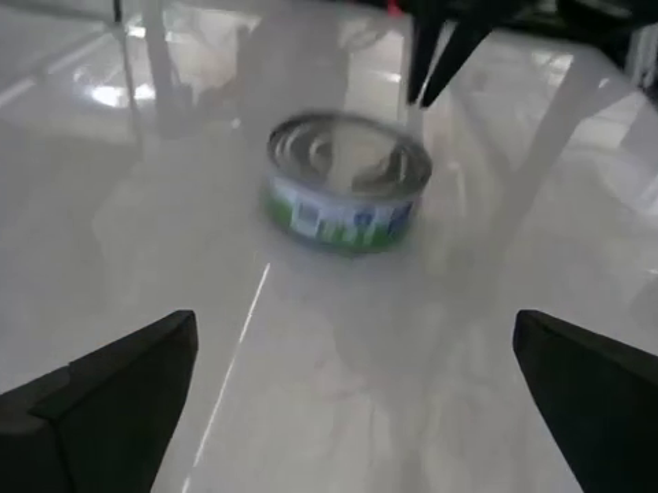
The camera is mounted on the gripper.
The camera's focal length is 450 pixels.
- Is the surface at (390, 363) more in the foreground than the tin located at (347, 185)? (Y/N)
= Y
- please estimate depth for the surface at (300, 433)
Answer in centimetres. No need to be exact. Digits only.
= 16
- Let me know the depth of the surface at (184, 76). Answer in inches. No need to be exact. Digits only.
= 14
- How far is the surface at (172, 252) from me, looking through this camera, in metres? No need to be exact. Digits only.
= 0.21
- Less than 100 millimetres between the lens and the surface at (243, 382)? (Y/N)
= N
